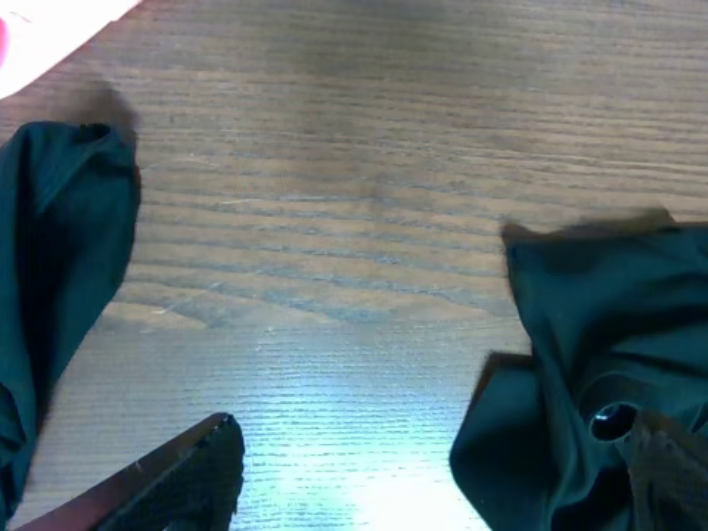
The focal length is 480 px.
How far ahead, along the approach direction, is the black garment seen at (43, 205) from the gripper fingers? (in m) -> 0.124 meters
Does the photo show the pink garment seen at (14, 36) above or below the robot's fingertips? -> above
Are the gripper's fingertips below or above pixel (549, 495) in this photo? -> above
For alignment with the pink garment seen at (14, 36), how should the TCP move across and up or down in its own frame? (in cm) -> 20.6 centimeters to the left, 7.1 centimeters up
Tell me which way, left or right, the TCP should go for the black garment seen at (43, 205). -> left
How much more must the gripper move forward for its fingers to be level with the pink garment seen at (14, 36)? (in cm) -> 19.3 centimeters
